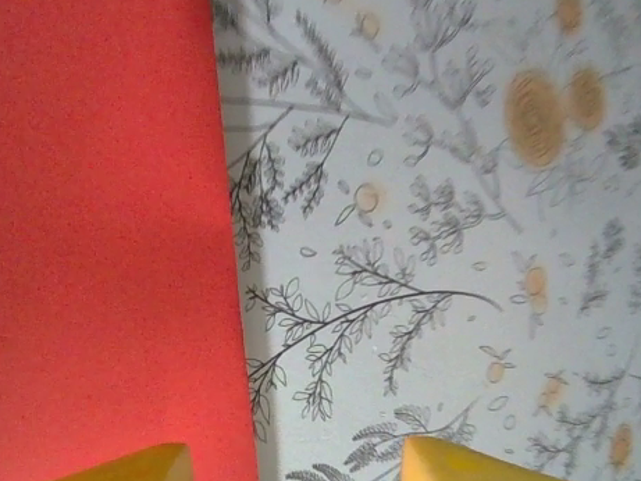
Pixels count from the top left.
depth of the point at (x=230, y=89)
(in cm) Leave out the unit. 14.6
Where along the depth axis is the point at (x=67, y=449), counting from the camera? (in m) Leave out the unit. 0.118
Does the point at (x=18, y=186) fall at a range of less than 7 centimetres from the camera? No
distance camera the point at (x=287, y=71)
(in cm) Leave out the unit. 15.8
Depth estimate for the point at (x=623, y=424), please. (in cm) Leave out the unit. 26.5
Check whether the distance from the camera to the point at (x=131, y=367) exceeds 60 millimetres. Yes
